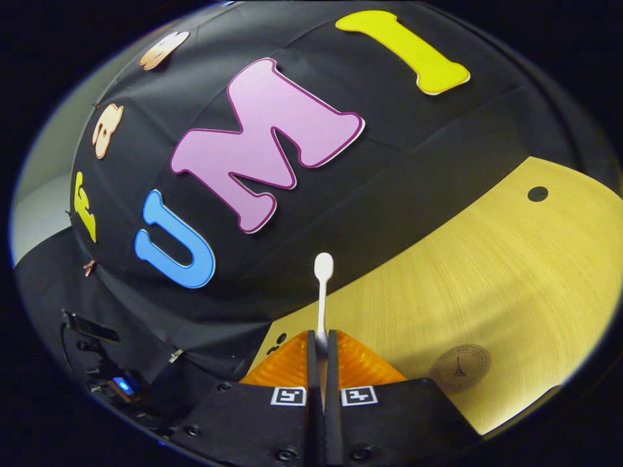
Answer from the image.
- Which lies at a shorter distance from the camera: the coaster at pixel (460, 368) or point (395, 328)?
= coaster at pixel (460, 368)
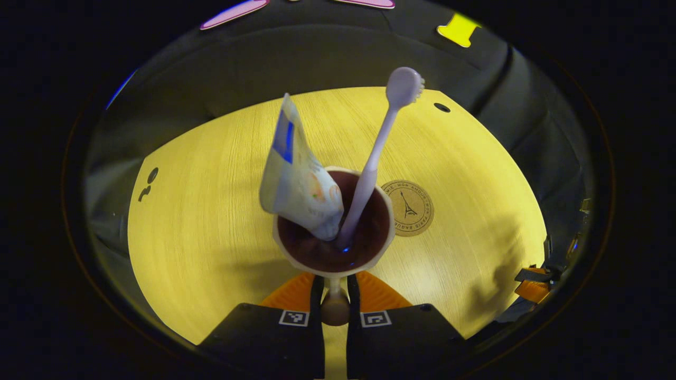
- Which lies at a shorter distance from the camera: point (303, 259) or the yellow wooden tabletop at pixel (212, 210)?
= point (303, 259)
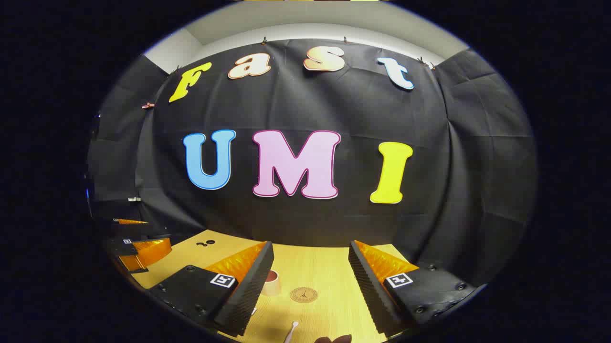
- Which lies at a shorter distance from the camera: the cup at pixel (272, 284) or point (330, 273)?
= cup at pixel (272, 284)
